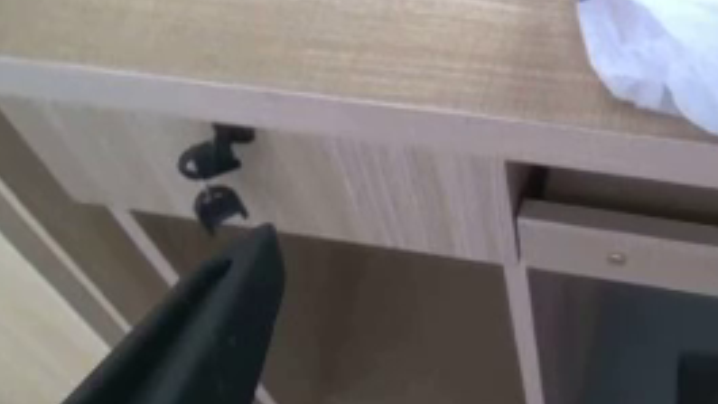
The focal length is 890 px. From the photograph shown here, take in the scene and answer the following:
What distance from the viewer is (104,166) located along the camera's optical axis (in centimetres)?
55.9

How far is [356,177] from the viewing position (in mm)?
490

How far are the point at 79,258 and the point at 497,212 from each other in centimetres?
32.3

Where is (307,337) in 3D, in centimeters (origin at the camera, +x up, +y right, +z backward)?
(-14.0, -5.2, -93.5)

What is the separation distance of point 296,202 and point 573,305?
0.353 metres

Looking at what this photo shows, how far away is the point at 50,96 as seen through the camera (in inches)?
19.16

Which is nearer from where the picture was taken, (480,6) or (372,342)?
(480,6)

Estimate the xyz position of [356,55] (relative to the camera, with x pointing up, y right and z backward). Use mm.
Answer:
(66, -1, -431)

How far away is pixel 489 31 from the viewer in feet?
1.394

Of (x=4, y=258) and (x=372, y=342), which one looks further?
(x=372, y=342)

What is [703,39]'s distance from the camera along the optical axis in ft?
1.091

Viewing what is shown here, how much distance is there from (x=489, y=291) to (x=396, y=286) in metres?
0.105

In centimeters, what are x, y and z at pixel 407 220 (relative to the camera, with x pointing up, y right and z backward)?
(-1.2, 2.7, -50.9)

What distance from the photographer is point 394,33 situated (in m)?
0.435

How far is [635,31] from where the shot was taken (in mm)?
362

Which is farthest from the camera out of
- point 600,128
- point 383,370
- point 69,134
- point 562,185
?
point 383,370

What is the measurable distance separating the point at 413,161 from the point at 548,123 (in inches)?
3.61

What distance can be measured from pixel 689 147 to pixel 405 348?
0.645m

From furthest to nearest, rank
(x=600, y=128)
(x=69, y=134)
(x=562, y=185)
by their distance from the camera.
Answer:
(x=69, y=134) > (x=562, y=185) > (x=600, y=128)

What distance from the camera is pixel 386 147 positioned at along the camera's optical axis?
1.502ft

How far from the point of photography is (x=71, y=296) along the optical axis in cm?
67.7

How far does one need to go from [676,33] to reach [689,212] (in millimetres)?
144

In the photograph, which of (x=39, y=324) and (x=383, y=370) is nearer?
(x=39, y=324)
